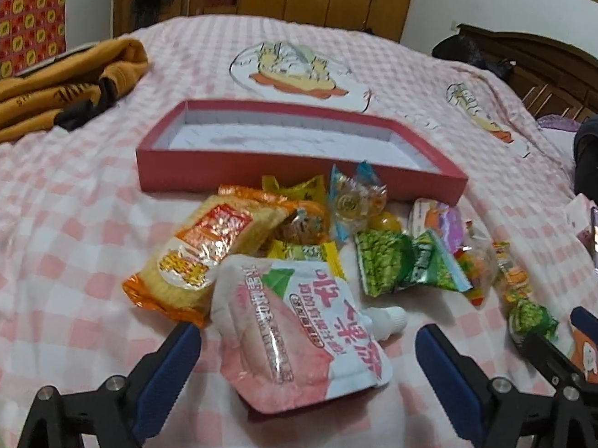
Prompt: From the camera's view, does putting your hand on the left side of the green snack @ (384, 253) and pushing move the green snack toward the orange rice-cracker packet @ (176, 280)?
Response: no

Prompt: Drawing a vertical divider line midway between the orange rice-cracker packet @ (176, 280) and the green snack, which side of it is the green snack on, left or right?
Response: right

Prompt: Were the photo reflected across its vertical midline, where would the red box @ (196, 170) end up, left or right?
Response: right

